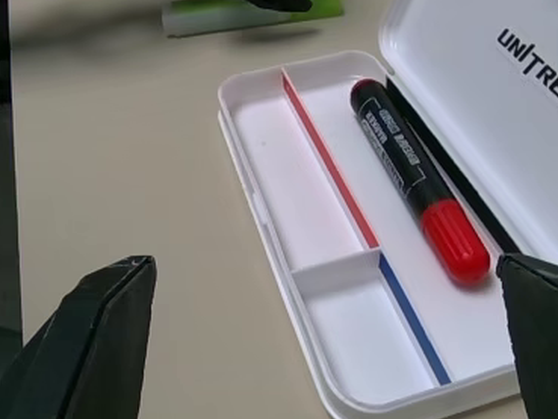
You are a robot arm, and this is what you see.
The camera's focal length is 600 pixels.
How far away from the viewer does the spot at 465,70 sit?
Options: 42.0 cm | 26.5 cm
26.5 cm
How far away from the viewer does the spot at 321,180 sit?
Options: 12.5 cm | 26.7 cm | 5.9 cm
26.7 cm
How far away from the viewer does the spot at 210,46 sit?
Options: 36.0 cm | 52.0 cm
36.0 cm
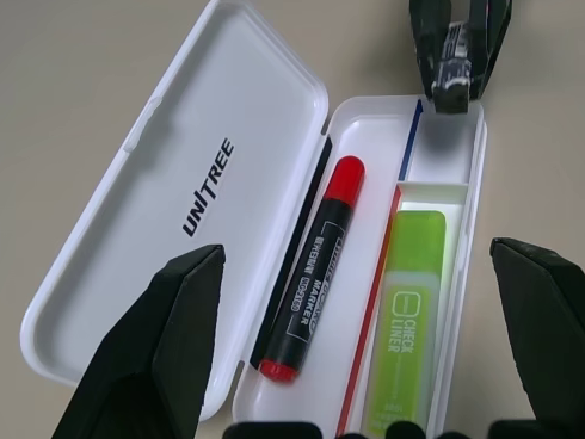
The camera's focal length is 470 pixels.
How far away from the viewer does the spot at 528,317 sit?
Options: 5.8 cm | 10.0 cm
10.0 cm
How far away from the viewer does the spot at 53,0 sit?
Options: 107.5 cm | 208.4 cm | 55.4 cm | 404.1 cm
55.4 cm
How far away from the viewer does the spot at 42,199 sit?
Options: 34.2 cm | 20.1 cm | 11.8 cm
34.2 cm
